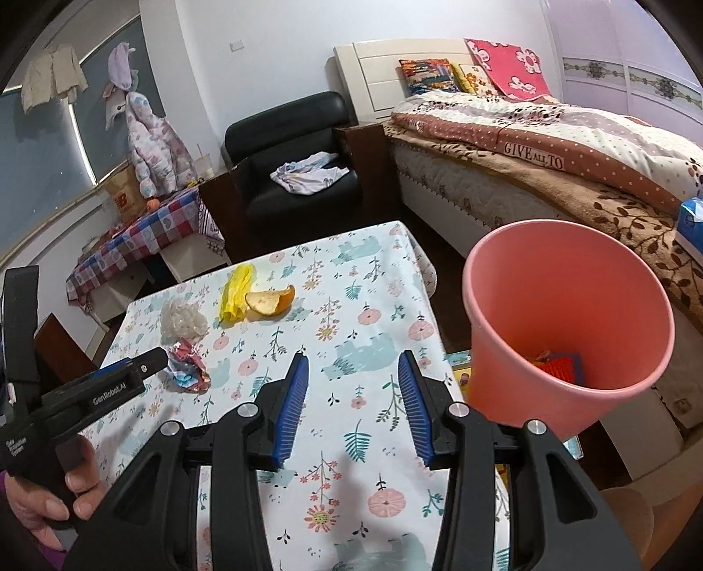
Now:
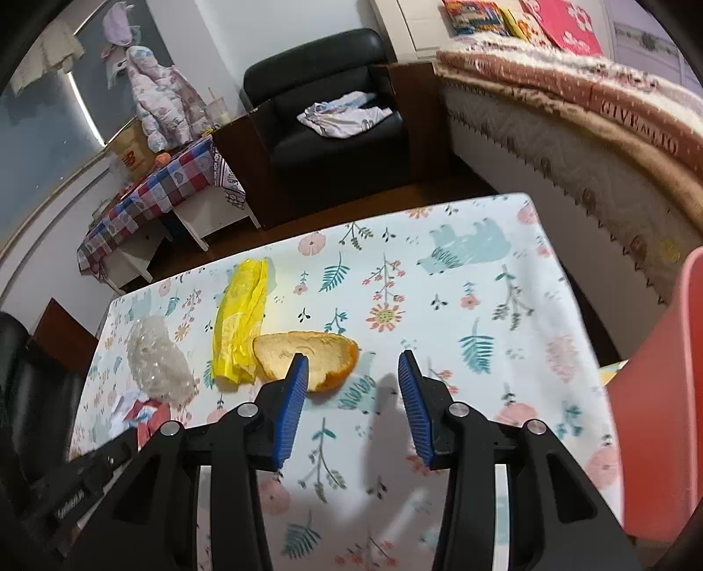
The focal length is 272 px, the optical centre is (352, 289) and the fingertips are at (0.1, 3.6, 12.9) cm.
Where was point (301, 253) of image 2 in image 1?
[271, 261]
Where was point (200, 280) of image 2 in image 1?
[208, 281]
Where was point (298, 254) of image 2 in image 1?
[270, 262]
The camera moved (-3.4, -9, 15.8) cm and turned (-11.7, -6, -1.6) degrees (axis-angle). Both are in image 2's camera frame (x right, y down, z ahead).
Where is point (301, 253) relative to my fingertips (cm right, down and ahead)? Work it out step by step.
Match in image 1: (271, 261)
Lens distortion: small
Corrected for the turn = (271, 261) rotated by (11.7, 6, 1.6) degrees = (300, 202)
Disparity in y = 202 - 253 = -51 px
Pixels from centre = 202 - 289 = -87 px
Depth = (focal length · move down - pixels from centre · move ahead) / disparity = (272 · (-9) - (-87) · 15.8) / (-51) = (-2448 - (-1374.6)) / (-51) = -1073.4 / (-51) = 21.0 cm
Right of the camera ≈ -4.1 cm
Down from the camera ≈ -2.9 cm
From the fingertips = (right, down, depth) - fingertips = (-4.1, -2.9, 21.0) - (0.1, 3.6, 12.9) = (-4.2, -6.5, 8.1) cm
Between the fingers? no
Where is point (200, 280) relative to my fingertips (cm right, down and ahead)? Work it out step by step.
Match in image 1: (208, 281)
Lens distortion: significant, but it mostly cancels in the depth
Corrected for the turn = (208, 281) rotated by (11.7, 6, 1.6) degrees = (240, 222)
Disparity in y = 222 - 280 = -58 px
Pixels from centre = 222 - 289 = -67 px
Depth = (focal length · move down - pixels from centre · move ahead) / disparity = (272 · (-9) - (-67) · 15.8) / (-58) = (-2448 - (-1058.6)) / (-58) = -1389.4 / (-58) = 24.0 cm
Right of the camera ≈ -15.2 cm
Down from the camera ≈ -0.9 cm
From the fingertips = (right, down, depth) - fingertips = (-15.2, -0.9, 24.0) - (0.1, 3.6, 12.9) = (-15.3, -4.5, 11.1) cm
Between the fingers? no
